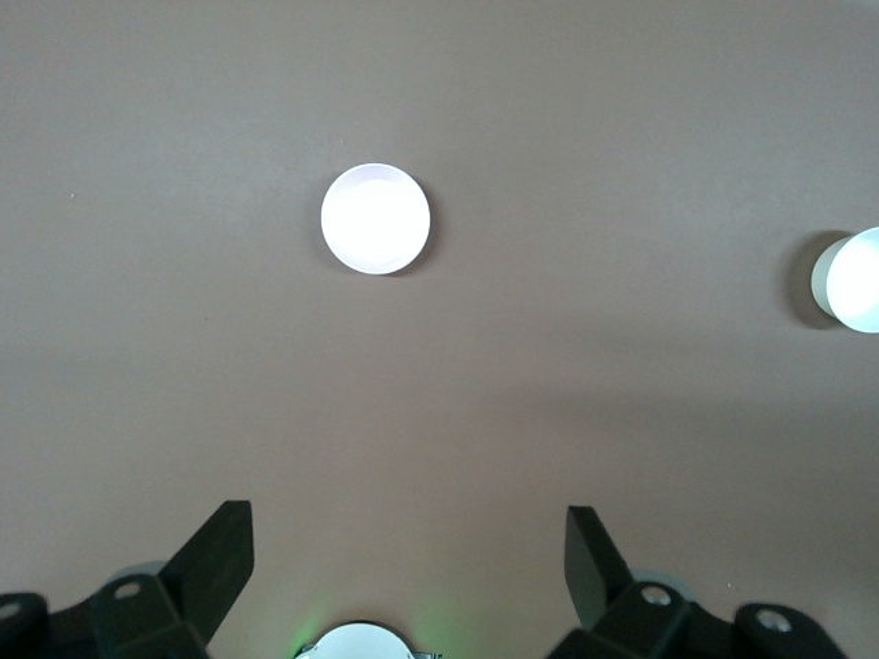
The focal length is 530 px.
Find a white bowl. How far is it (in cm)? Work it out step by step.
Location: (854, 278)
Edge pixels: (844, 239), (844, 324)
Size in the image = 324 - 239 = 85 px
True size ~ 9.7 cm
Distance = focal length * true size / size in the image = 530 * 9.7 / 85 = 60.5 cm
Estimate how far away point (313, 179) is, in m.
0.621
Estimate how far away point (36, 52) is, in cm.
59.8
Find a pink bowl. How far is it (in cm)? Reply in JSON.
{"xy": [374, 218], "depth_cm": 61.3}
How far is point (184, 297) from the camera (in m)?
0.642
